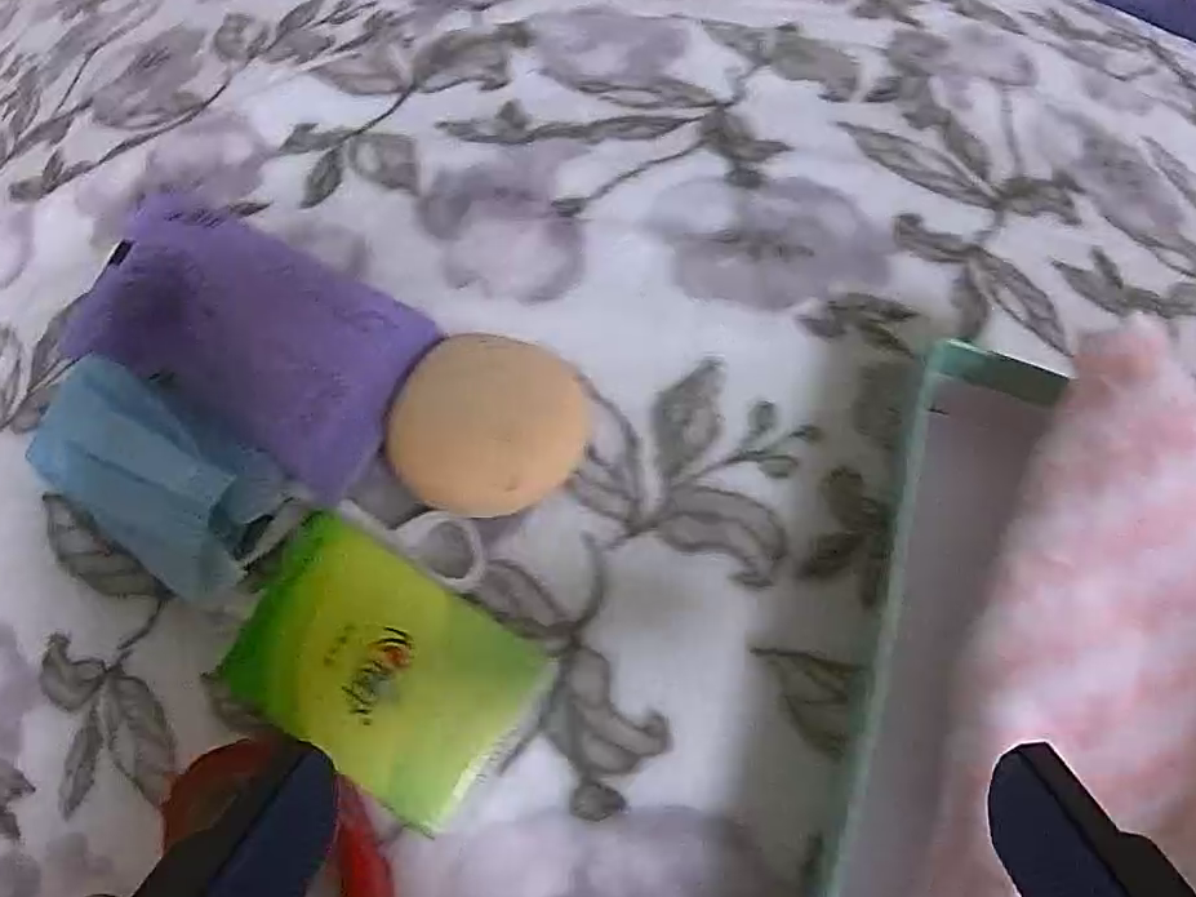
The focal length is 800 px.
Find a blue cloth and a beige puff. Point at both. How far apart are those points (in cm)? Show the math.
Blue cloth: at (147, 479), depth ~ 16.5 cm
Beige puff: at (489, 443), depth ~ 18.7 cm
Difference in the image plane ~ 8.5 cm
Depth difference = 18.7 - 16.5 = 2.2 cm
Straight-line distance = sqrt(difference in the image plane**2 + depth difference**2) = sqrt(8.5**2 + 2.2**2) = 8.8 cm
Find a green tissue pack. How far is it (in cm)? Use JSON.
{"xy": [386, 673], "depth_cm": 15.7}
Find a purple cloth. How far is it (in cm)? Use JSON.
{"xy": [250, 350], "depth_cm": 17.2}
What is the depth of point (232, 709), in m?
0.173
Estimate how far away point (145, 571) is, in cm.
18.4
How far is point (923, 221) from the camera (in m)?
0.243
